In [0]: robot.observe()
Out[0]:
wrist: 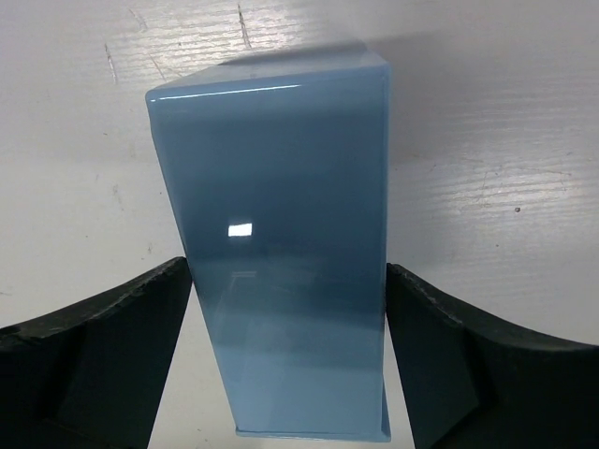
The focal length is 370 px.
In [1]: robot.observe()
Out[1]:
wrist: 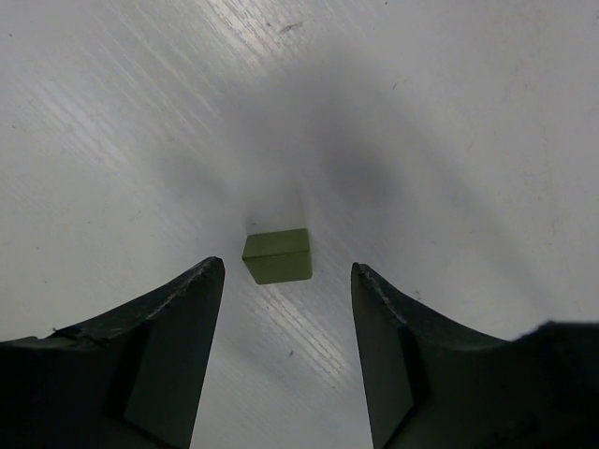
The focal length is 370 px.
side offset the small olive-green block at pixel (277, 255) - Left 0.3 cm.
